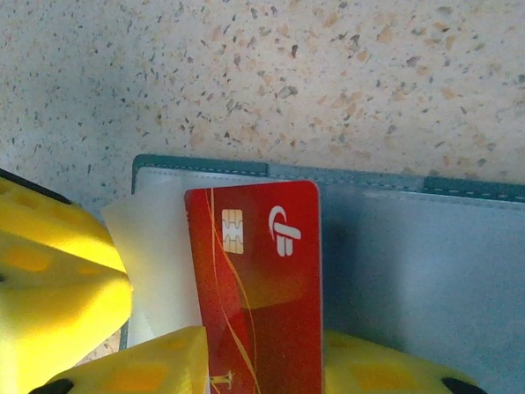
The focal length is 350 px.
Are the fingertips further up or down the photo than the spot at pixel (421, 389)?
up

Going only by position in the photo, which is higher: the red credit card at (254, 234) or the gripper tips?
the red credit card at (254, 234)

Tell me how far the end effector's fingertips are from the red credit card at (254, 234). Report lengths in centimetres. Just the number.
3.4

